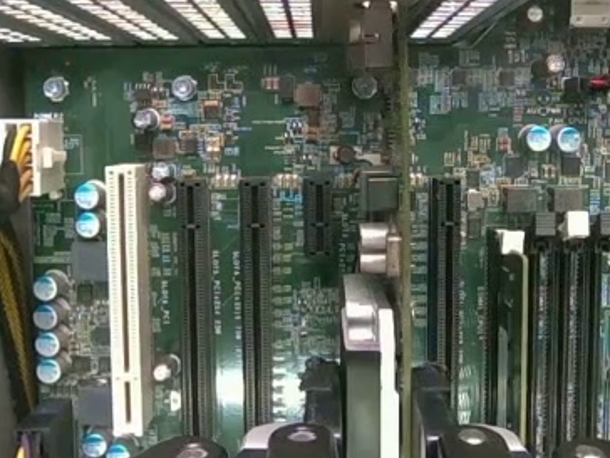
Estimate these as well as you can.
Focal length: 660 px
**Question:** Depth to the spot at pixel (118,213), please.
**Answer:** It's 8.2 inches away.

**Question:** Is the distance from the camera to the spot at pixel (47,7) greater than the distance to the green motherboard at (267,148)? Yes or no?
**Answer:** no

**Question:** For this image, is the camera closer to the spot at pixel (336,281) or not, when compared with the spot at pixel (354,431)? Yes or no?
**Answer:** no

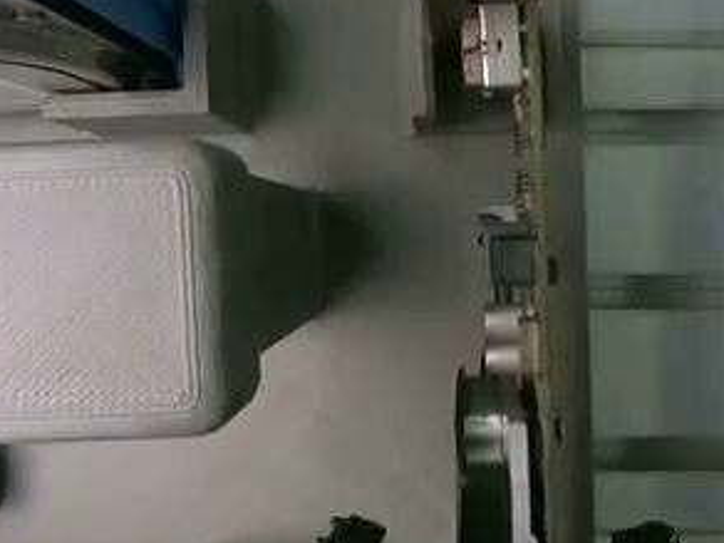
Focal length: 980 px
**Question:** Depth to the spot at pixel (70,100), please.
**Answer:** It's 7.7 inches away.

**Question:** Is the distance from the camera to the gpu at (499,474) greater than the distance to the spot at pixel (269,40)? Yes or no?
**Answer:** no

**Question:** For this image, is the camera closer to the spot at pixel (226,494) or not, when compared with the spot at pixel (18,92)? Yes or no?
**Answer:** no

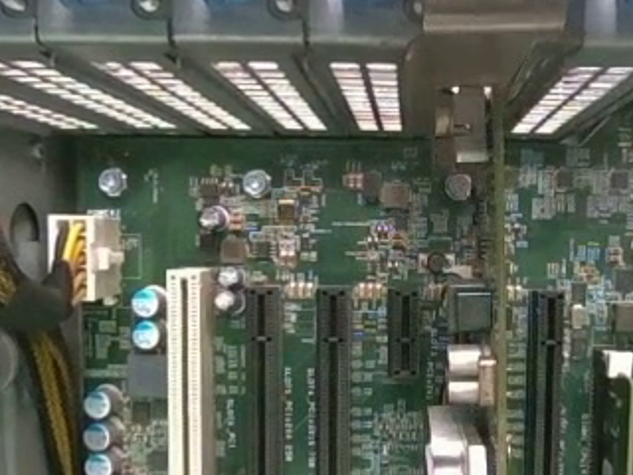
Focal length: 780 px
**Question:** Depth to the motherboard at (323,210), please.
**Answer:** It's 9.1 inches away.

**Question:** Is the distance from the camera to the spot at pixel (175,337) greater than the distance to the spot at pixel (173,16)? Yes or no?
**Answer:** yes

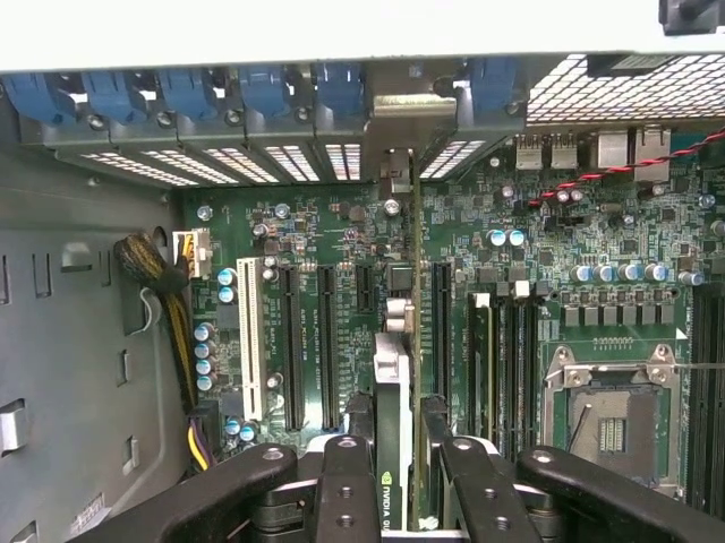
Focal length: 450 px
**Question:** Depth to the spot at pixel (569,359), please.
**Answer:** It's 9.7 inches away.

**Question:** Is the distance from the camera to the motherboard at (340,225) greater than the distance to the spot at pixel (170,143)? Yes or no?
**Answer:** yes

